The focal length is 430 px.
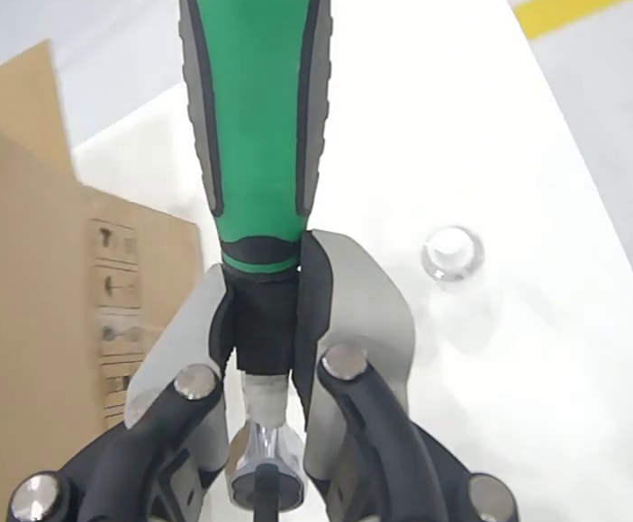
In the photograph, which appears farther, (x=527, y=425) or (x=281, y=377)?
(x=527, y=425)

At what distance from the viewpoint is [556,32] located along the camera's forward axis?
3.272ft

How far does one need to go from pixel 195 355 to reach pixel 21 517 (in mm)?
40

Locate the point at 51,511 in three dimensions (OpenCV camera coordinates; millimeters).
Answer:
(-40, 39, 63)

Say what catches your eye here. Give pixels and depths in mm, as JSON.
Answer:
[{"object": "socket", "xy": [454, 251], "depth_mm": 281}, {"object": "ratchet wrench", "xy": [256, 68], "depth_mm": 76}]

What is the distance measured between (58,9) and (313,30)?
209.1 cm

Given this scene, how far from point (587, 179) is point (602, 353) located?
13.3cm

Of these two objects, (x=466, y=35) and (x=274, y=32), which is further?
(x=466, y=35)

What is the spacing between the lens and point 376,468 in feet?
0.238

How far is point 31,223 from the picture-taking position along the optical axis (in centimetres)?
24.6

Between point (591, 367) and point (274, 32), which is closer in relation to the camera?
point (274, 32)

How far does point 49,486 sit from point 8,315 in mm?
195

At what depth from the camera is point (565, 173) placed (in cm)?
35.4

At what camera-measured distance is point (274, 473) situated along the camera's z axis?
0.123 meters

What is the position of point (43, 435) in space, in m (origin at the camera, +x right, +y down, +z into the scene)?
(-0.153, 0.099, 0.233)

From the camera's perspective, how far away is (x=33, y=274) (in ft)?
0.803

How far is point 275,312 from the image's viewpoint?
11.7 centimetres

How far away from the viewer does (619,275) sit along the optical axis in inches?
13.16
